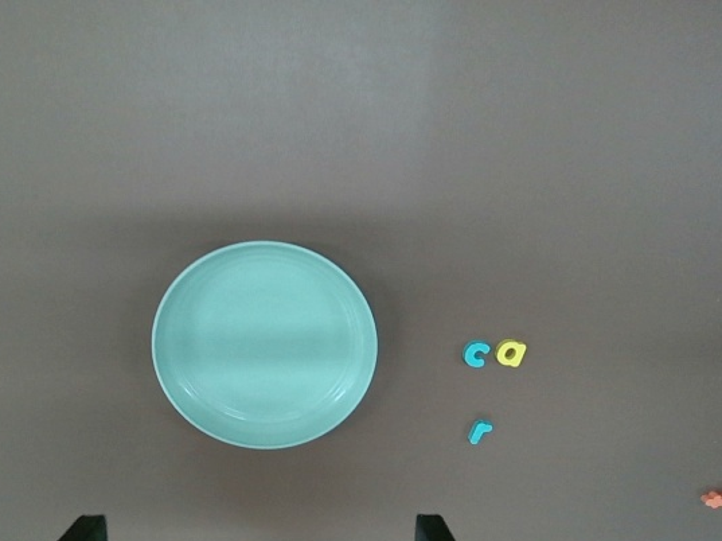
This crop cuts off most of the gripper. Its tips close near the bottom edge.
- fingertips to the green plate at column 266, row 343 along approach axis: 12.5 inches.
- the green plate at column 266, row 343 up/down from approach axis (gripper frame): Up 0.8 inches.
